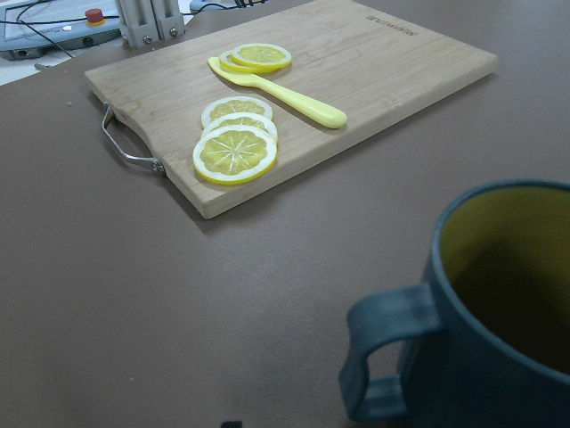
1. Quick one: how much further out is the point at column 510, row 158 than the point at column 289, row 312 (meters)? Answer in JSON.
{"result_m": 0.087}
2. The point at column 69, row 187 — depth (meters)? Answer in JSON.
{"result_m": 0.308}
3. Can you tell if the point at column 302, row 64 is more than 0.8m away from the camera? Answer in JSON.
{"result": false}
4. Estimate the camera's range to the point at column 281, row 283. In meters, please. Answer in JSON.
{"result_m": 0.241}
